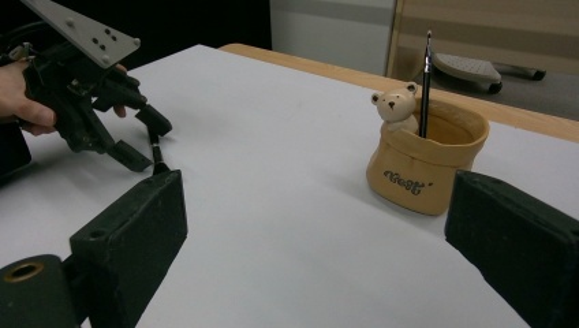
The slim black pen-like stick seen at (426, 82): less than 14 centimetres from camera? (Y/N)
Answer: N
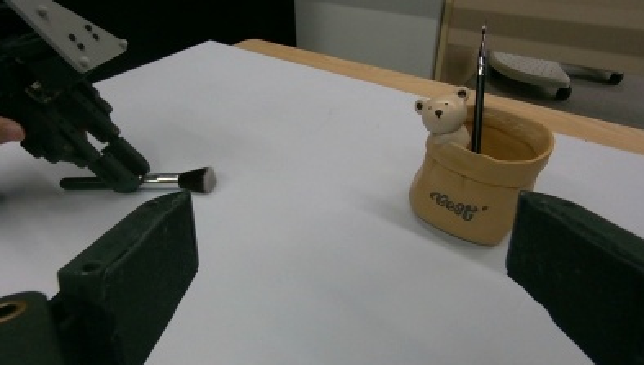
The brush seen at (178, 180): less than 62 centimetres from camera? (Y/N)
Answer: Y
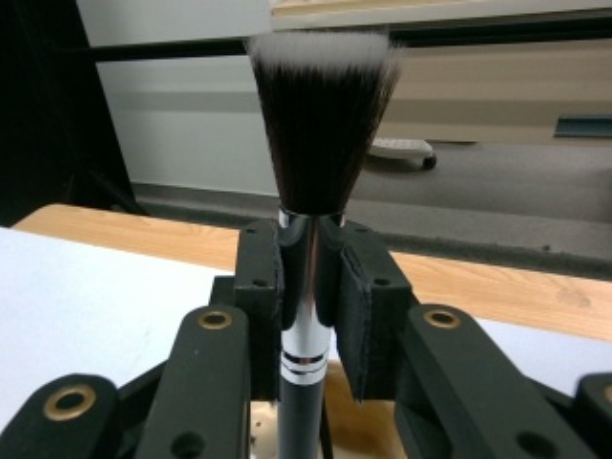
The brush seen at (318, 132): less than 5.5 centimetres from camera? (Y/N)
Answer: N
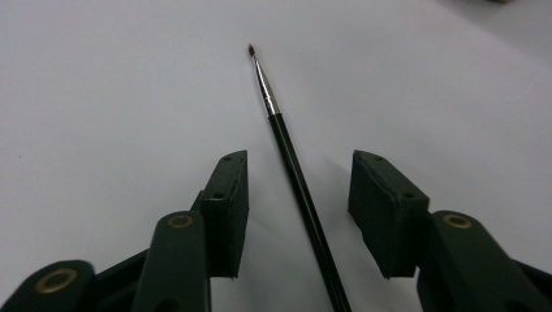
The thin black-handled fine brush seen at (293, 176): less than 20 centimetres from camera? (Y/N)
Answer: Y
